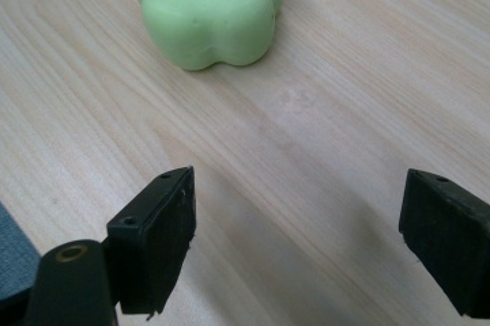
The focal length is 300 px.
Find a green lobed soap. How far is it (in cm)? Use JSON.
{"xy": [211, 31], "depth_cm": 11.4}
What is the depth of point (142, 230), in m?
0.062
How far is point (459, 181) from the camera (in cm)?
12.3
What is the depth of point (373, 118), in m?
0.130
